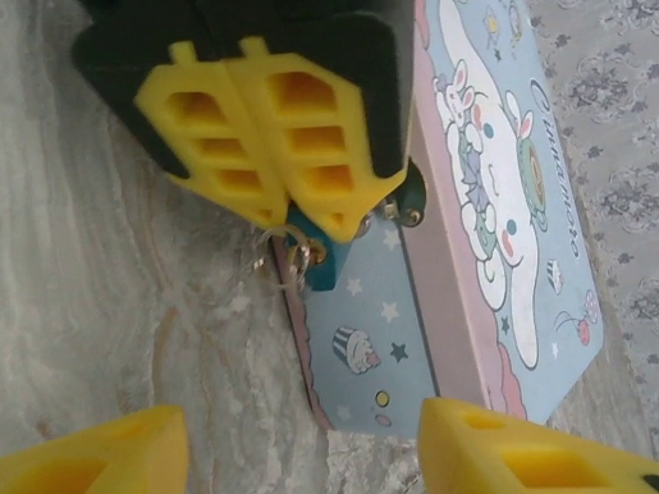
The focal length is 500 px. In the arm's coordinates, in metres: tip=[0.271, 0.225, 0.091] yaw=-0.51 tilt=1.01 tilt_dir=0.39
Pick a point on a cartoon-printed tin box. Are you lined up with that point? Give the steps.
Cartoon-printed tin box: pixel (470, 305)
Where the gripper would land, going straight down: (120, 412)
Offset right in the image: about 0.068 m
Offset up in the image: about 0.028 m
Image right, in the arm's axes = (cos(yaw), sin(yaw)) = (cos(-0.51), sin(-0.51)) = (0.873, -0.488)
Image up, in the arm's axes = (-sin(yaw), cos(yaw)) = (0.488, 0.873)
Move = offset right * image right + offset up * image up = 0.068 * (0.873, -0.488) + 0.028 * (0.488, 0.873) = (0.073, -0.009) m
New position = tip + move = (0.271, 0.225) + (0.073, -0.009) = (0.344, 0.216) m
Distance to move = sqrt(0.073^2 + (-0.009)^2) = 0.074 m
Lined up (within 0.02 m)? 0.074 >= 0.02, so no
